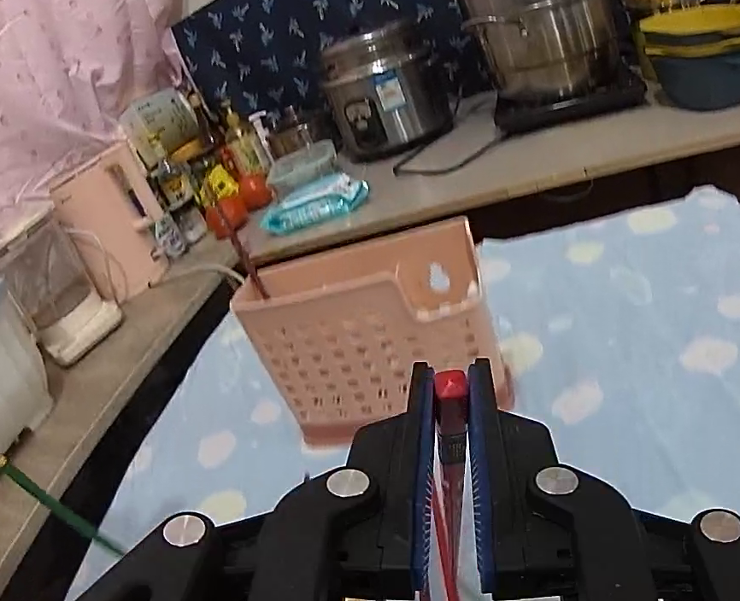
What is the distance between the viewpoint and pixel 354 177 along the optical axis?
102.5 cm

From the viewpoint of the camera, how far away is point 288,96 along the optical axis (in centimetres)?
136.6

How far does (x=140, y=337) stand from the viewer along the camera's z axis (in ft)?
2.330

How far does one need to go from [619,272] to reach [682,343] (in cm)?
13.0

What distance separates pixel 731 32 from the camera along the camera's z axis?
0.566 meters

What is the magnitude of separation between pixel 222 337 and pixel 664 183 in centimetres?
71.6

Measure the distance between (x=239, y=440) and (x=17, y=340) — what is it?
1.153ft

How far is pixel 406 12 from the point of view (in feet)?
3.730

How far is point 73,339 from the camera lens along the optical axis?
2.436 ft

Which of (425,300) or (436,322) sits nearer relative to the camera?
(436,322)

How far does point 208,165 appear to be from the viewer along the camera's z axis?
3.957 feet

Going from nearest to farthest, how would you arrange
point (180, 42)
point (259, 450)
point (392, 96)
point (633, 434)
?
point (633, 434) → point (259, 450) → point (392, 96) → point (180, 42)

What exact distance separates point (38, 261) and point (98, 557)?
0.602 meters

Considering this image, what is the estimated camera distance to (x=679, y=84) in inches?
26.85

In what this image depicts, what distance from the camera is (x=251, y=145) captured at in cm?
124.3

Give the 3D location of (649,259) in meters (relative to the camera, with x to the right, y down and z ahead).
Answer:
(0.283, -0.039, 0.485)

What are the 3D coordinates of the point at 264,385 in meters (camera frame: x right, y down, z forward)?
(-0.114, 0.092, 0.559)

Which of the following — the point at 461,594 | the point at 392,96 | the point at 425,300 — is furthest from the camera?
the point at 392,96

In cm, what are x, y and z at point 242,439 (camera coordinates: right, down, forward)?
(-12.6, 13.5, 49.5)

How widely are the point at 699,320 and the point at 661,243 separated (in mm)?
141

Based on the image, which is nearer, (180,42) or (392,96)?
(392,96)

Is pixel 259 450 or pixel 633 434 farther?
pixel 259 450

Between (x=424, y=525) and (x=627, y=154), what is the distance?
714 mm
